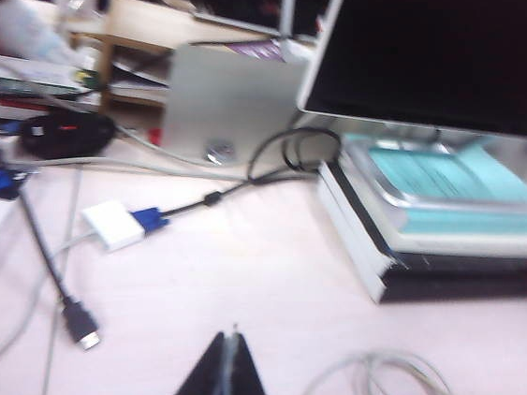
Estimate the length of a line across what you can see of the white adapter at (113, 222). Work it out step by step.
True size ≈ 4.0 cm
Endpoints: (99, 234), (128, 212)
Apparent size = √((128 − 99)² + (234 − 212)²) = 36 px
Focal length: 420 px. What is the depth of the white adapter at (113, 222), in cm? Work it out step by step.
Depth = focal length × true size ÷ apparent size = 420 × 4.0 ÷ 36 = 46.7 cm
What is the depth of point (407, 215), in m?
0.469
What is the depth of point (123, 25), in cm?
60.6
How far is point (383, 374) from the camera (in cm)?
40.5
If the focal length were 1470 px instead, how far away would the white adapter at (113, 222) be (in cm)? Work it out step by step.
Depth = focal length × true size ÷ apparent size = 1470 × 4.0 ÷ 36 = 163.3 cm
